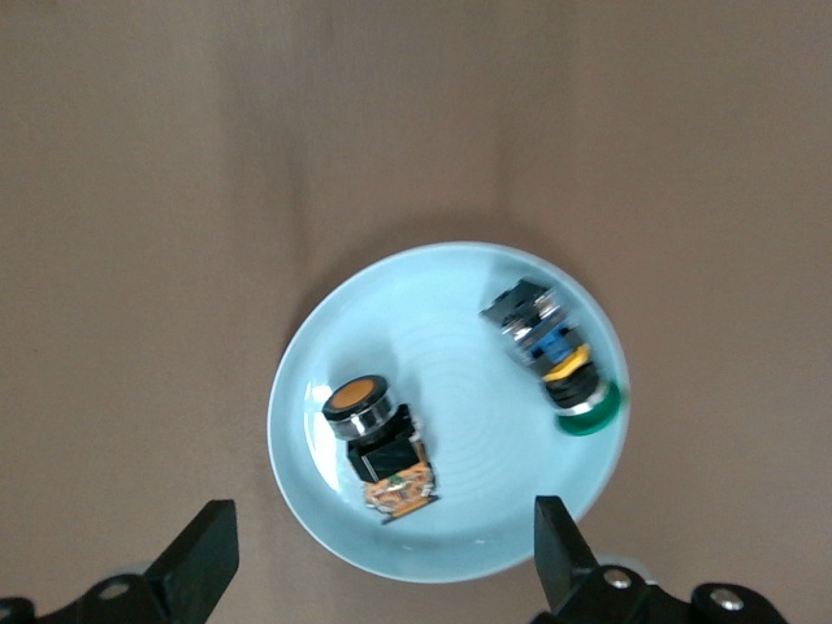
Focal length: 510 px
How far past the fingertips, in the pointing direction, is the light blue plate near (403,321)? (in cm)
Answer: 9.7 centimetres.
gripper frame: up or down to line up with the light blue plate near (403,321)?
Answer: Up.
